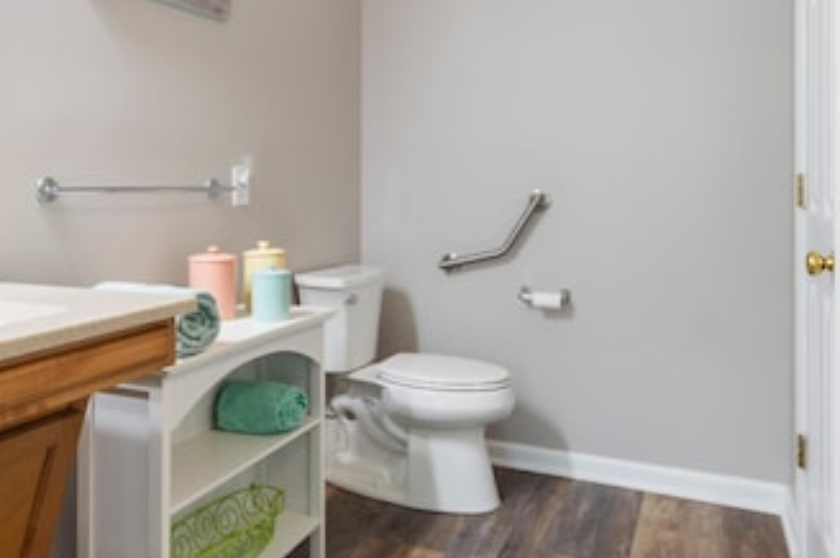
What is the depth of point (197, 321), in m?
1.499
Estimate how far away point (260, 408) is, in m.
1.894
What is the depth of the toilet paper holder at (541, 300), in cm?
263.9
